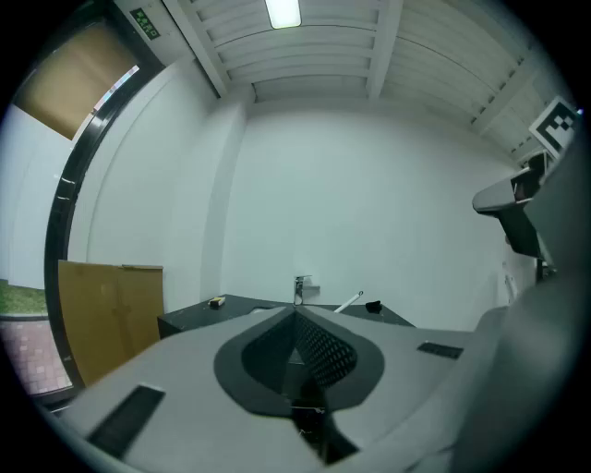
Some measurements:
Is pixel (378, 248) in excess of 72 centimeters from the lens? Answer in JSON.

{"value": true}

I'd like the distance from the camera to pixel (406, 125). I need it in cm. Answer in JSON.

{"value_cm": 107.4}

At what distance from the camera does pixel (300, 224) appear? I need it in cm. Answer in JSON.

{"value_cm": 98.6}

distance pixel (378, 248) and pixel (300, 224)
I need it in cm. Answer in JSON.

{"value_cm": 58.8}

